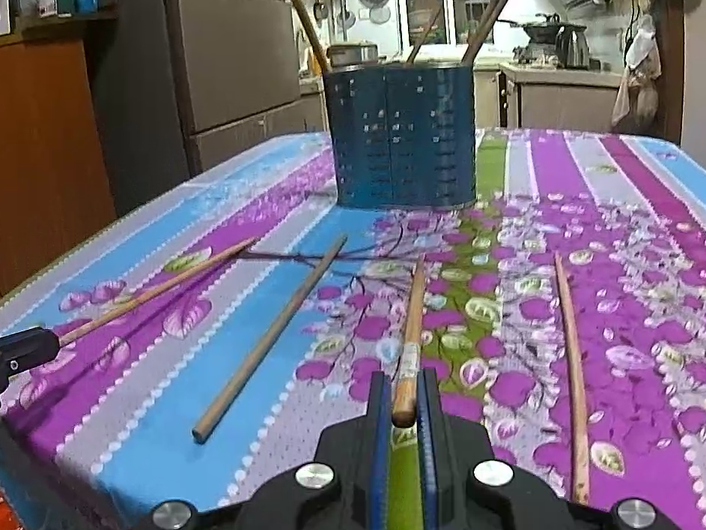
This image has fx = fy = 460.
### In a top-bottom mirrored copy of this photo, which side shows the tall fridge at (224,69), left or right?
Left

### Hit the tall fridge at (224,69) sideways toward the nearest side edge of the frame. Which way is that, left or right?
Left

